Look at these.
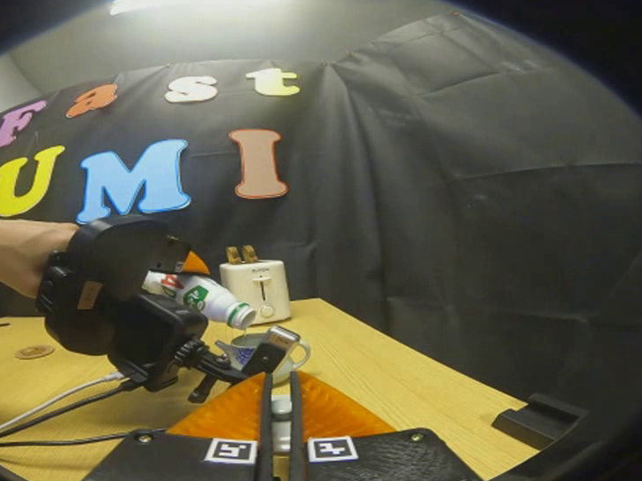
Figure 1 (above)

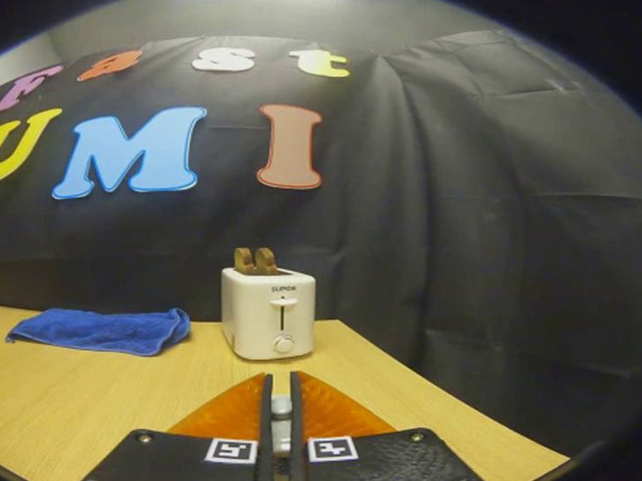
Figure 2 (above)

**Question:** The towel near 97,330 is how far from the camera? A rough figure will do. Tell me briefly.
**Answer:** It's about 28 cm away.

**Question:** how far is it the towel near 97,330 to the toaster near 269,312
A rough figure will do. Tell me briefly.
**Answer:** That's roughly 28 cm.

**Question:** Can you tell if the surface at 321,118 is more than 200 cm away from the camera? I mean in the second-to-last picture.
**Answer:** no

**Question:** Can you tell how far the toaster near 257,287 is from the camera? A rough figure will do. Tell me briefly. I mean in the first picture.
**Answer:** About 50 cm from the camera.

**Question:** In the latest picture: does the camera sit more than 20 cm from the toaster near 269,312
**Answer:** yes

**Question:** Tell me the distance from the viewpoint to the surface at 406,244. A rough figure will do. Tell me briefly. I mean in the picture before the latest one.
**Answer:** Looks like 76 cm.

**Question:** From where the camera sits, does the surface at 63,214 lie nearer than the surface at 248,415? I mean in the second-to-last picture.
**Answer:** no

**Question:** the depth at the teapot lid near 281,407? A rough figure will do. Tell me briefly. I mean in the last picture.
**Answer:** Around 9 cm.

